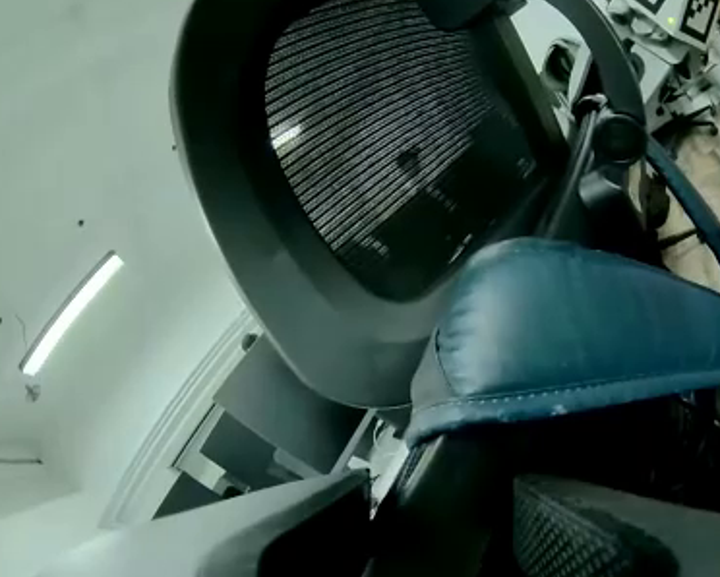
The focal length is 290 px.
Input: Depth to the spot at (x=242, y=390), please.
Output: 59.4 centimeters
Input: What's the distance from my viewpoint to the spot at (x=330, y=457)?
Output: 55.5 centimeters
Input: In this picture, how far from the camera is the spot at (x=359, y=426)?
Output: 59.5 centimeters
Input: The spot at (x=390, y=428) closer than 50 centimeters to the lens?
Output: nope
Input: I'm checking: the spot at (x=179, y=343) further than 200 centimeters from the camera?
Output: yep
